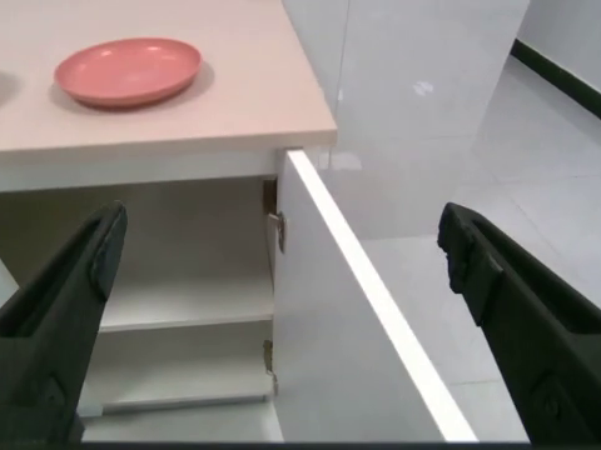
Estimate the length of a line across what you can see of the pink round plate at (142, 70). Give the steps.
Actual size ≈ 16.1 cm
Edge pixels: (56, 83), (200, 62)
Size in the image = √((200 - 56)² + (83 - 62)²) = 146 px
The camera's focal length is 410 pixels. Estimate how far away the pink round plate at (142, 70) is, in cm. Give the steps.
Depth = focal length · actual size / size in the image = 410 · 16.1 / 146 = 45.2 cm
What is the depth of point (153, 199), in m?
0.839
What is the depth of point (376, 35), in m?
0.900
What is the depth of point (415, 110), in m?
1.044
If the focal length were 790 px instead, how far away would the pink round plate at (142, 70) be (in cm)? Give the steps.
Depth = focal length · actual size / size in the image = 790 · 16.1 / 146 = 87.1 cm
